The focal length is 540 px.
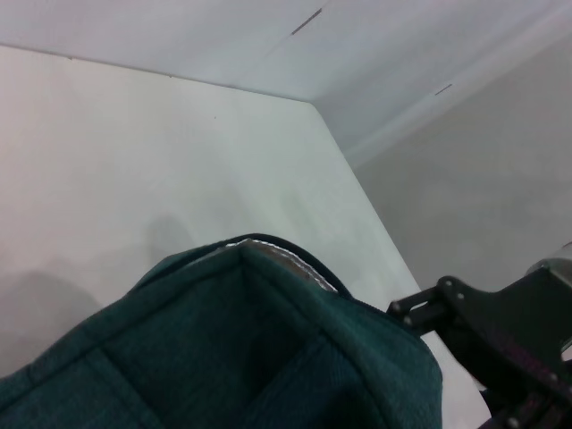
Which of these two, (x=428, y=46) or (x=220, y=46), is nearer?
(x=220, y=46)

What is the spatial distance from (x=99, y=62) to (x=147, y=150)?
89mm

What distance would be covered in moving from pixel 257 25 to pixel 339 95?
1.180 feet

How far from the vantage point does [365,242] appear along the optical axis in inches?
30.54

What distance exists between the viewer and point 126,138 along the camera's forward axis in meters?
0.461

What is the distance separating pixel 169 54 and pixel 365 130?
28.55 inches

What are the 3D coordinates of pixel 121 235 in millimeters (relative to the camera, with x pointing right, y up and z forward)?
(-116, -14, 399)

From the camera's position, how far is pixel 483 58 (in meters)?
1.097

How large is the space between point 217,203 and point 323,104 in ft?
1.455

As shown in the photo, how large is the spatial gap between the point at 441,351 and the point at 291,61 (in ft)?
1.521

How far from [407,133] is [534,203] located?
33.4 centimetres

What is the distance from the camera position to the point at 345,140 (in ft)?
3.859

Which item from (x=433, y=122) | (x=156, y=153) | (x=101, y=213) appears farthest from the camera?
(x=433, y=122)

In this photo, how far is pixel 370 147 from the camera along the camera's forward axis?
4.285ft

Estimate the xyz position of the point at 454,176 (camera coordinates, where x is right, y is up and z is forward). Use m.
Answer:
(0.423, 0.098, 1.330)

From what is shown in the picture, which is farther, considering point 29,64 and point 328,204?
point 328,204

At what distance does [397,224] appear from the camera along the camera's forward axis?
1.404 metres

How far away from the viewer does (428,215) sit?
1368 millimetres

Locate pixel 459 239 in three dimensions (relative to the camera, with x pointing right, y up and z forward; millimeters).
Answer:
(440, -57, 1343)

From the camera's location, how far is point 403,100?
1.118 m

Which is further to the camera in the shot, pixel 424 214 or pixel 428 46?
pixel 424 214

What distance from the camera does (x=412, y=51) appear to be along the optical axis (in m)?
0.872

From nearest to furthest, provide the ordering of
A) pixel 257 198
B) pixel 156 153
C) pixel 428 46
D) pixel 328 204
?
pixel 156 153
pixel 257 198
pixel 328 204
pixel 428 46
